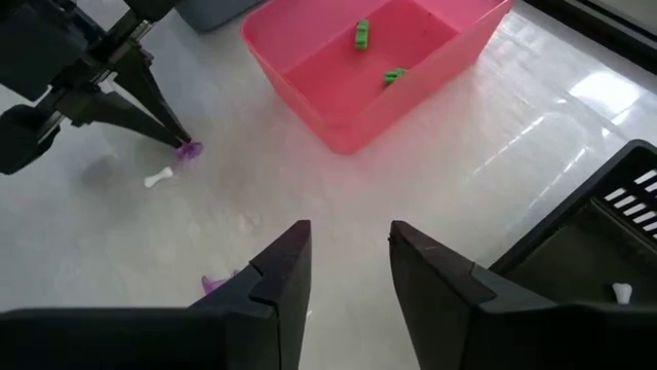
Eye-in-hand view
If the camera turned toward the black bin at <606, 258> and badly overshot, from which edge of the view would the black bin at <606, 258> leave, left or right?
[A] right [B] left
[B]
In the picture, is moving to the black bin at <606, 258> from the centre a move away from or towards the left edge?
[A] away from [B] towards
[A]
